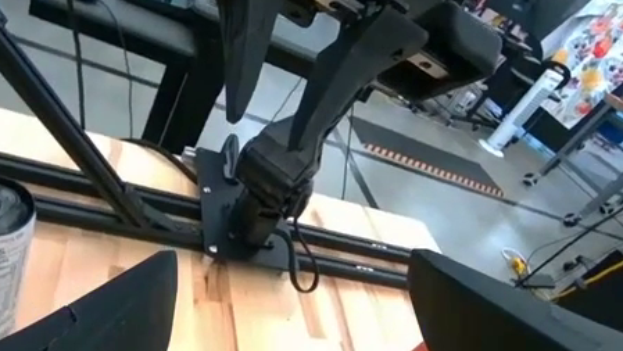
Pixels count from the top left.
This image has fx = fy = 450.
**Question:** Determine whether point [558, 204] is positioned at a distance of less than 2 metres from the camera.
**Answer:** no

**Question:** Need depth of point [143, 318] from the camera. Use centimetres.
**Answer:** Around 7.6 centimetres.

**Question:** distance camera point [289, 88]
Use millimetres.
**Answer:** I'd say 3412 millimetres.

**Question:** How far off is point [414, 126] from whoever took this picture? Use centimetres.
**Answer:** Point [414, 126] sits about 413.7 centimetres away.

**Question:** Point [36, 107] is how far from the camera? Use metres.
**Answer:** It's 0.369 metres away.

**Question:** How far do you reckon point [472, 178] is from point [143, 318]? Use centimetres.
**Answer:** I'd say 393.6 centimetres.

